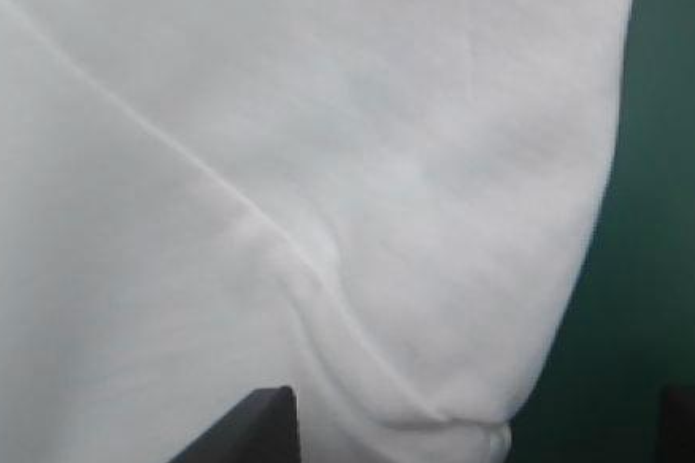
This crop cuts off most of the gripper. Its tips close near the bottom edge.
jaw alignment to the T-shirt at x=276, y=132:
3.6 cm left, 4.0 cm up.
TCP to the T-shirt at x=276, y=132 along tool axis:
4.2 cm.
